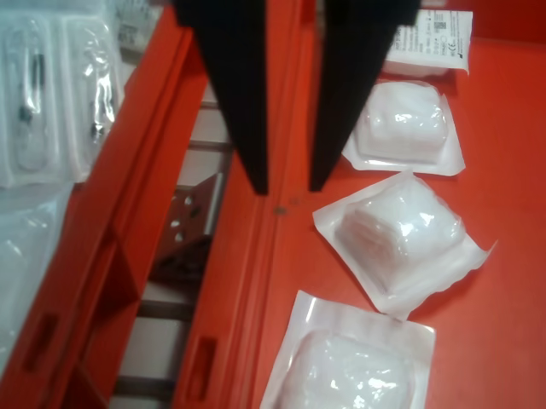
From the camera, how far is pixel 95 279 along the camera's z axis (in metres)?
0.201

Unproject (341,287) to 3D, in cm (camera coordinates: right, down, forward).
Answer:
(3.6, 4.7, 27.5)

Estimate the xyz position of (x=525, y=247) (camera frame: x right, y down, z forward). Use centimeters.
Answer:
(14.2, 2.7, 29.4)

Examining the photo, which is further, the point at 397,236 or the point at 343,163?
the point at 343,163

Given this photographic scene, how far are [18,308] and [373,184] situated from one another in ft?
0.671

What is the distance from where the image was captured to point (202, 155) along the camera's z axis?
335 millimetres

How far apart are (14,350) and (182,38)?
187 millimetres

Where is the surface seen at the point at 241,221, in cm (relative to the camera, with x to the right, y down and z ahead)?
(-1.3, 0.9, 20.8)

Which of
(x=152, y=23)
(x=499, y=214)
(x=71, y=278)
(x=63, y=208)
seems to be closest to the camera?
(x=71, y=278)

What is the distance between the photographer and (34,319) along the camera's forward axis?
0.179 metres

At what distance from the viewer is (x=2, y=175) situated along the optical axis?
295 millimetres

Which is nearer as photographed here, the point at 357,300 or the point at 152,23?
the point at 357,300

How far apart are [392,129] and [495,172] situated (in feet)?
0.242

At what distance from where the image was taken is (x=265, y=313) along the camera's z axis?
26.4 centimetres

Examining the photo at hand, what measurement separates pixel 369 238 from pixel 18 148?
0.205 m

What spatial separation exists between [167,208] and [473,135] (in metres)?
0.207

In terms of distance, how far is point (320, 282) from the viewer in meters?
0.276

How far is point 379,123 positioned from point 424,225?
3.24 inches

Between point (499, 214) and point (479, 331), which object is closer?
point (479, 331)

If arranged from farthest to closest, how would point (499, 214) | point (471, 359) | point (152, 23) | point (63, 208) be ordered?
point (152, 23) → point (499, 214) → point (63, 208) → point (471, 359)

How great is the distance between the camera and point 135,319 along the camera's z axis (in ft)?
0.835

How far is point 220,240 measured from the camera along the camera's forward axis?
0.202 m

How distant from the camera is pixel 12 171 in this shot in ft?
0.975
